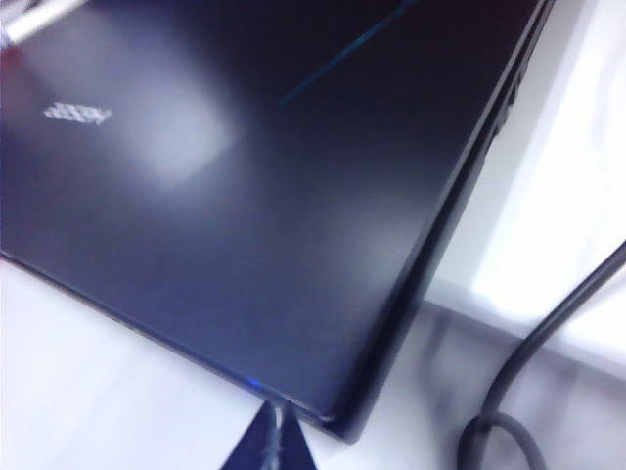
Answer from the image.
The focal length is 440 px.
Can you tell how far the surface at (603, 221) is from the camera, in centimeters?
13.5 cm.
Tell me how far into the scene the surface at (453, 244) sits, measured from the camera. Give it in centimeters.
14.3 cm.
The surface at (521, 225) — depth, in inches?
5.6 in.
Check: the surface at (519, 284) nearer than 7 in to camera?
Yes.
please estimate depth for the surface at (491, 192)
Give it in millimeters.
154 mm.
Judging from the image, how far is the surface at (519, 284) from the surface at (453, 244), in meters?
0.023 m.
